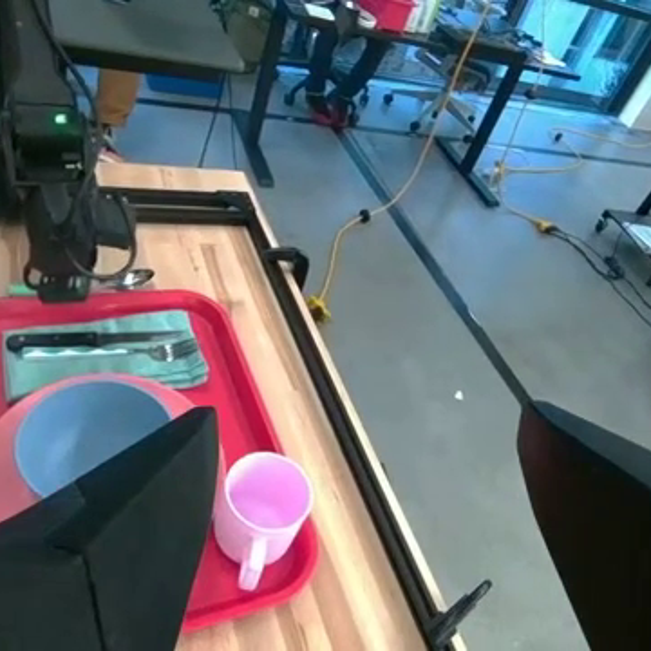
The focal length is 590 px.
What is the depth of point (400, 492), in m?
1.767
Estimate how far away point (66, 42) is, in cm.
105.7
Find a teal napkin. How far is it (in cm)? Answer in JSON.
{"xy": [35, 371], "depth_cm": 67.8}
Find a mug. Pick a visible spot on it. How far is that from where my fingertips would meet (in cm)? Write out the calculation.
Where the fingertips would meet: pixel (369, 426), depth ≈ 10.9 cm
Mug: pixel (263, 505), depth ≈ 60.6 cm
Forward = object depth - fingertip depth = 60.6 - 10.9 = 49.7 cm
Right of the fingertips ≈ -6.1 cm
Down from the fingertips ≈ 16.6 cm
Distance = √(forward² + right² + down²) = √(49.7² + (-6.1)² + 16.6²) = 52.8 cm
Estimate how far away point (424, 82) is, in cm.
419.6
